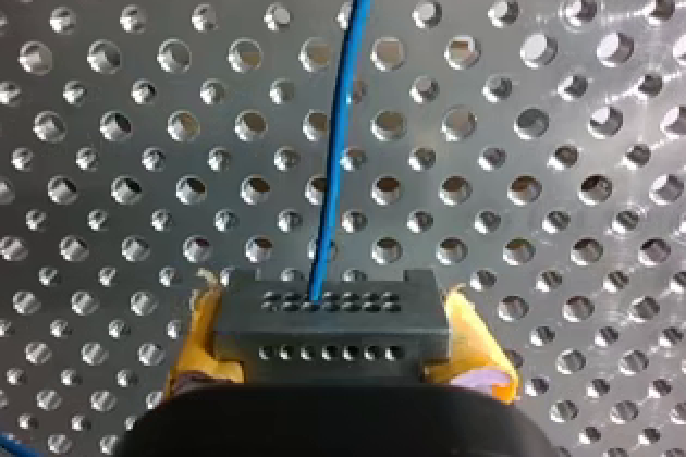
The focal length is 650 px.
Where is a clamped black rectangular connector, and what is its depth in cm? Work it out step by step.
Pixel: (364, 336)
Endpoints: (214, 326), (447, 326)
Size in the image = 447 - 214 = 233 px
True size ~ 4.4 cm
Distance = focal length * true size / size in the image = 650 * 4.4 / 233 = 12.3 cm
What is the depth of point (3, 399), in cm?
24.0
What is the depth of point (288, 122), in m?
0.191
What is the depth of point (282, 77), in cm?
18.5
